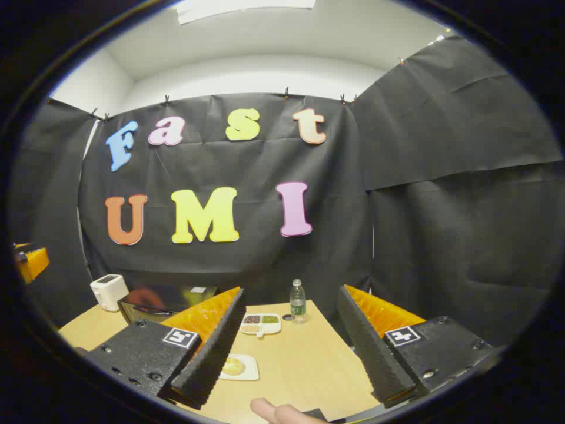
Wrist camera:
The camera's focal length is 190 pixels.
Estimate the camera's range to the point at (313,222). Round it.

about 104 cm

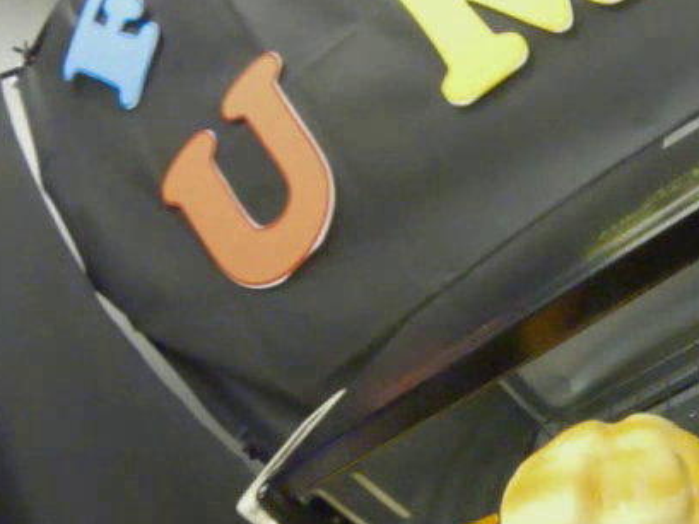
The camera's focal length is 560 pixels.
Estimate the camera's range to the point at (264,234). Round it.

about 83 cm

